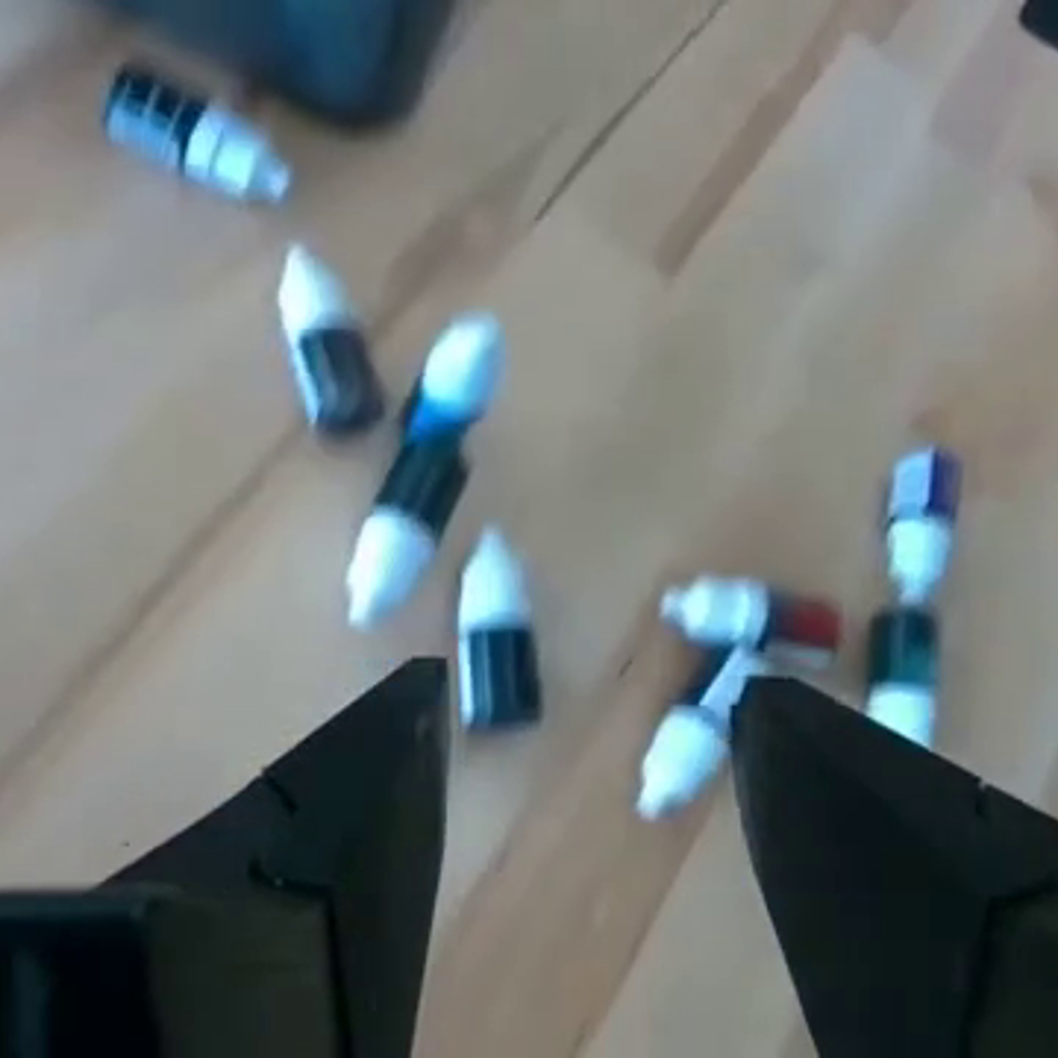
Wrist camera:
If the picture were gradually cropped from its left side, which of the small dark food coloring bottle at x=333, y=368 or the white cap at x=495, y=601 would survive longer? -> The white cap
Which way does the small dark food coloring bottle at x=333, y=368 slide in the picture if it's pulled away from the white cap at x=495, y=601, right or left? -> Left
